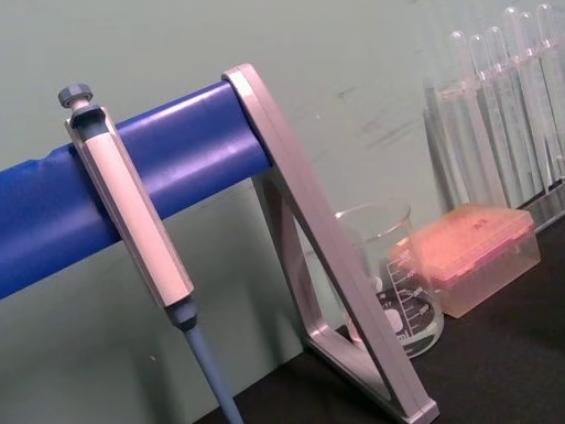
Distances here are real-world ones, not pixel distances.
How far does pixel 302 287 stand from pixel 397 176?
0.187m

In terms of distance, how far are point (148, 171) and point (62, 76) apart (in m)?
0.181

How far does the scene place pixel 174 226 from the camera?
41.7 cm

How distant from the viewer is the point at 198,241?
430 millimetres

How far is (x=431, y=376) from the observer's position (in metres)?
0.371

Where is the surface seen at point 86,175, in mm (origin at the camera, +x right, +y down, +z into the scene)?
(-116, -21, 252)

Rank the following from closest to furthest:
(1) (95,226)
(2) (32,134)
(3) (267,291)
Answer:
1. (1) (95,226)
2. (2) (32,134)
3. (3) (267,291)

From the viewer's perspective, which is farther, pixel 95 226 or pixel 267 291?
pixel 267 291

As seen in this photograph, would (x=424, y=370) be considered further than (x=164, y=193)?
Yes

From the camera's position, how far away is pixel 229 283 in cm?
44.9

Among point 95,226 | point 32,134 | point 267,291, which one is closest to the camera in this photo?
point 95,226

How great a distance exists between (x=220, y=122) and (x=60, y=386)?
0.295 metres

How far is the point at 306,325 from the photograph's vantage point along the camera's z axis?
0.456 m

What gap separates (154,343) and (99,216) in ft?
0.704

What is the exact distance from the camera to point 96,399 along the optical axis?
41.0cm

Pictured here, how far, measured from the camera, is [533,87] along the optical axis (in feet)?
1.789

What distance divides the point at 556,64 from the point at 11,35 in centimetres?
61.7

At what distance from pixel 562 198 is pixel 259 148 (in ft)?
1.442

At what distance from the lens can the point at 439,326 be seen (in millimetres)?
402

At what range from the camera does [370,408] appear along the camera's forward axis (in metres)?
0.368

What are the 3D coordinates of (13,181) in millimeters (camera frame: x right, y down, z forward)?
(-153, -17, 241)

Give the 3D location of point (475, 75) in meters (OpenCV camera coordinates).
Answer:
(0.237, -0.168, 0.529)

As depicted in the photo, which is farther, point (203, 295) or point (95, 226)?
point (203, 295)
